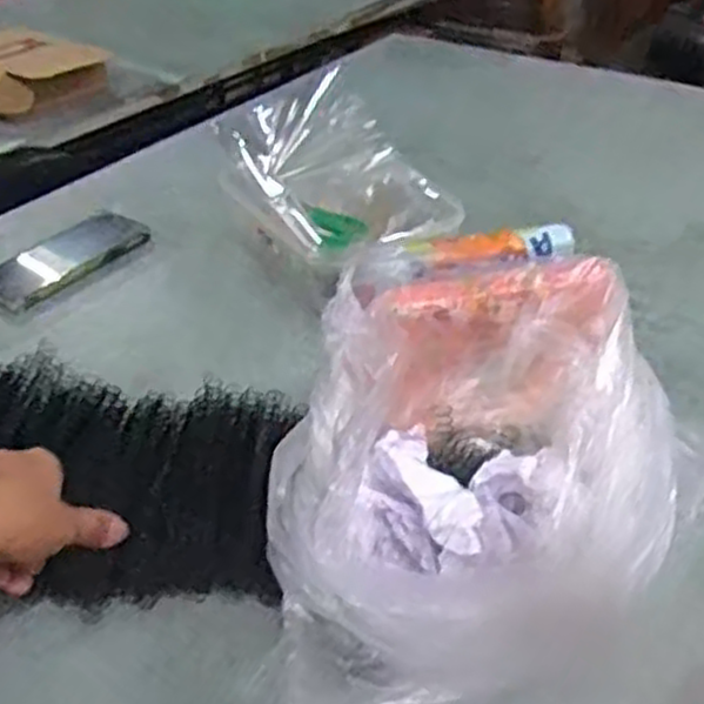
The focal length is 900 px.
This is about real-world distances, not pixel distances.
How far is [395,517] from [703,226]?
0.543 m

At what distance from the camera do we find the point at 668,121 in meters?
1.140

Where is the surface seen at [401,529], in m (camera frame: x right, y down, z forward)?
(0.029, 0.106, 0.540)

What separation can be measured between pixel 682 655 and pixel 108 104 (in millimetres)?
1510

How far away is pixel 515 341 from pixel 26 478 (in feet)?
1.039

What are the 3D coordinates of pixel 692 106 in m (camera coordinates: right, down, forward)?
(0.441, -0.319, 1.176)

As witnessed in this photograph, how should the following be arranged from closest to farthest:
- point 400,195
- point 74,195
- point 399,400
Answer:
point 399,400 < point 400,195 < point 74,195

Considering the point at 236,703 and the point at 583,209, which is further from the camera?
the point at 583,209

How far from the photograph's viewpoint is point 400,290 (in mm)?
617

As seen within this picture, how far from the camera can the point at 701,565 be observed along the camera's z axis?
1.775ft

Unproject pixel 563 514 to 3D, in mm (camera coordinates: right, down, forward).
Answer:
(113, 87, 491)

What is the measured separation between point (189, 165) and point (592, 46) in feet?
4.710

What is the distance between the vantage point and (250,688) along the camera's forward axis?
0.506 m

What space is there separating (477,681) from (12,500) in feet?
0.855

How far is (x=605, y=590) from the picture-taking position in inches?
19.19

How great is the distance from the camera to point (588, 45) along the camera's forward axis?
7.164 ft

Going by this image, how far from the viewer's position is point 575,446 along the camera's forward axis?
1.666 ft

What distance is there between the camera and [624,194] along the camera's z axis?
0.991 metres

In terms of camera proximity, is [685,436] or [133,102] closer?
[685,436]

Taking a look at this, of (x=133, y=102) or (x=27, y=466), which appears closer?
(x=27, y=466)

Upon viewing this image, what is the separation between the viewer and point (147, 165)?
1.096 m

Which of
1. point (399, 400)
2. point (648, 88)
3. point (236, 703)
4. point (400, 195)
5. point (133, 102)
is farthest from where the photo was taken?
point (133, 102)

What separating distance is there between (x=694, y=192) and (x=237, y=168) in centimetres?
49.3
